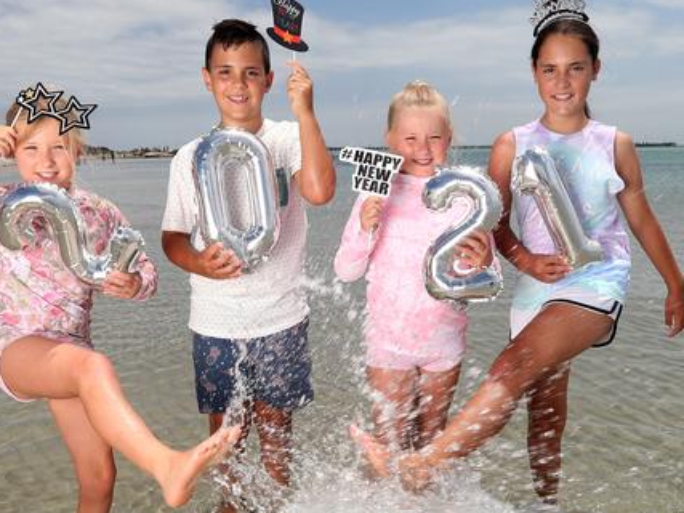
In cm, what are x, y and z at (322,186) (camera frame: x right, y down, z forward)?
(-9, -31, 309)

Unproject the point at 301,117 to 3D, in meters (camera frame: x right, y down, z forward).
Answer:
(-0.17, -0.59, 2.97)

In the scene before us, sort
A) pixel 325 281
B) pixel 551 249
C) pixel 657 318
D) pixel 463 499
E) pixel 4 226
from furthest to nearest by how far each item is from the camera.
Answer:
pixel 325 281
pixel 657 318
pixel 463 499
pixel 551 249
pixel 4 226

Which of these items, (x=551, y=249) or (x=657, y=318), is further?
(x=657, y=318)

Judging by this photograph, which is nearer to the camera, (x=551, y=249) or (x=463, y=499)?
(x=551, y=249)

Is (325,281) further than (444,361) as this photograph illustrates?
Yes

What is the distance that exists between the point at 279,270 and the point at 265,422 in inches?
33.0

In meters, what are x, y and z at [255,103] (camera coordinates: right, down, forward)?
(-0.40, -0.71, 3.22)

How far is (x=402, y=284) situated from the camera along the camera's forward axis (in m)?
3.31

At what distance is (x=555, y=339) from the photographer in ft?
9.95

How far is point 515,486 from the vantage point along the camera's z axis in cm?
451

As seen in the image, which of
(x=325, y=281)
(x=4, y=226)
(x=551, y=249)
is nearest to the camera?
(x=4, y=226)

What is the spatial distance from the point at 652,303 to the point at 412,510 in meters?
6.01

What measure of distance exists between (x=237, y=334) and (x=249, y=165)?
0.89 meters

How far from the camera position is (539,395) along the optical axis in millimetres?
3618

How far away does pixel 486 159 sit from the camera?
11.4 ft

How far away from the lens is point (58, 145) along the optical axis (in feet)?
9.86

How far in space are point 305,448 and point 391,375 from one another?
1.56 m

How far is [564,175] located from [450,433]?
48.0 inches

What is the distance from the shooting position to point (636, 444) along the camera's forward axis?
16.5 ft

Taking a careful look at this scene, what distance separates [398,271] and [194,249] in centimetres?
96

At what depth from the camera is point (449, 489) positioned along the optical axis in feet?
12.8

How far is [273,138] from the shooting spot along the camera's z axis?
337 centimetres
